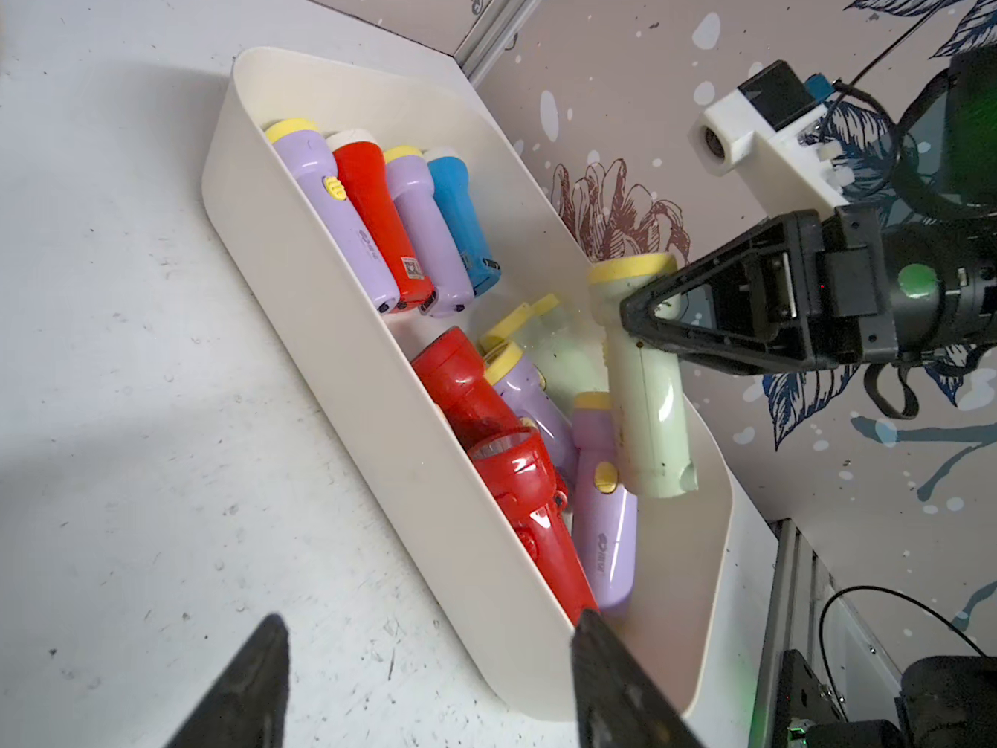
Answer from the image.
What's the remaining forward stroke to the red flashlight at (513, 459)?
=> 5.3 inches
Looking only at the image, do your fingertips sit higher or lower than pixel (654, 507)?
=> lower
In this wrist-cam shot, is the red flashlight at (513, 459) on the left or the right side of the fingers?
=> right
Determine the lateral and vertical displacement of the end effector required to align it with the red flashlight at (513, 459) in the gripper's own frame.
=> right by 1.7 inches, down by 2.8 inches
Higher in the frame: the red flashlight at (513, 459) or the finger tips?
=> the red flashlight at (513, 459)
